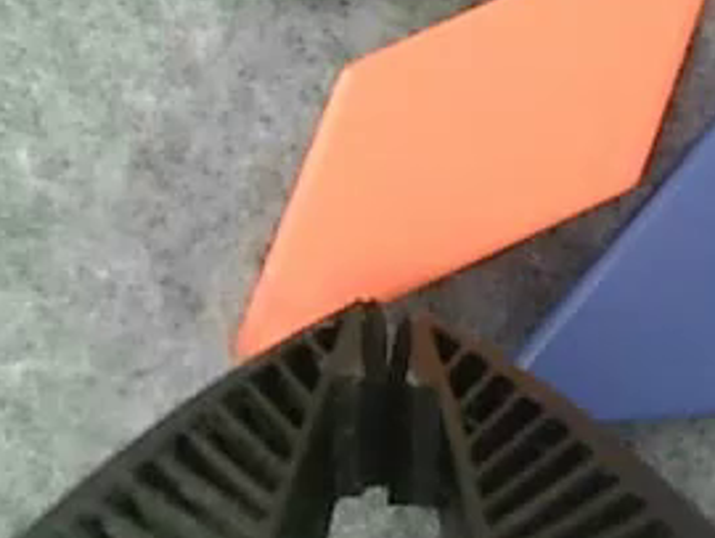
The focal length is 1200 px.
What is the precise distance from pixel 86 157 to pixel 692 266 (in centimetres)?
7.0

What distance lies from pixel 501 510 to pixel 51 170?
0.070m

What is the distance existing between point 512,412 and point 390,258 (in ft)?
0.093

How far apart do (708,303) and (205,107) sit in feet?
0.203

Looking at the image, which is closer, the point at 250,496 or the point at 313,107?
the point at 250,496

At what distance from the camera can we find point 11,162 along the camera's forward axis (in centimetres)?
14.2

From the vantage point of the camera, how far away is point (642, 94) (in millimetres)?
132

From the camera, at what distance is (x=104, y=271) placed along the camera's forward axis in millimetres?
142

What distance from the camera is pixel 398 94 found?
0.132 metres

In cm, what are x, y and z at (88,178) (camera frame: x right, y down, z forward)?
(-3.1, -1.1, 14.2)

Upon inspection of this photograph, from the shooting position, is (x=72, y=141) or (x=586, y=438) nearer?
(x=586, y=438)

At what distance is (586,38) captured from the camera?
0.131m

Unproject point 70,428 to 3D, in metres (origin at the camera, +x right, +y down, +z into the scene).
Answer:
(-0.033, 0.018, 0.143)

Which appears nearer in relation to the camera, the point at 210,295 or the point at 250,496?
the point at 250,496

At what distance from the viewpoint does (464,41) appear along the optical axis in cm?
13.2

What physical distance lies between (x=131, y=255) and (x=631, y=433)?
6.2cm

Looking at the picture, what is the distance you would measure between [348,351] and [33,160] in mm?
49

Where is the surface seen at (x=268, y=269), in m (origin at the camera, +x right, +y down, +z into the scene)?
(-0.010, 0.000, 0.135)

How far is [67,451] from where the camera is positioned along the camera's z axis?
14.3cm

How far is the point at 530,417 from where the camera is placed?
0.113 metres

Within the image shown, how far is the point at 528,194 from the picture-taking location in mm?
132
